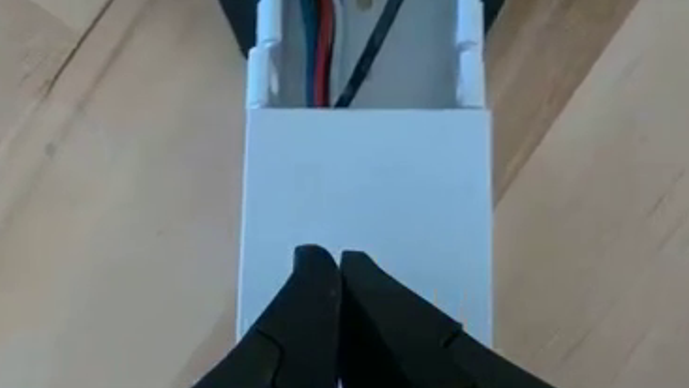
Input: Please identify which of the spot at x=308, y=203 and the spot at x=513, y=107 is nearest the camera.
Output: spot at x=308, y=203
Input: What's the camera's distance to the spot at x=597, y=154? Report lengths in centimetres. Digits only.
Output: 17.5
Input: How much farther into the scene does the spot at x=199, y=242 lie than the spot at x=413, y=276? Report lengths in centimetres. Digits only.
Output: 4.2
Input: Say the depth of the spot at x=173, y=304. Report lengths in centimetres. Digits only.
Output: 17.3
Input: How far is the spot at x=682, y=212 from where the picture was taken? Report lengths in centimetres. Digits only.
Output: 17.2
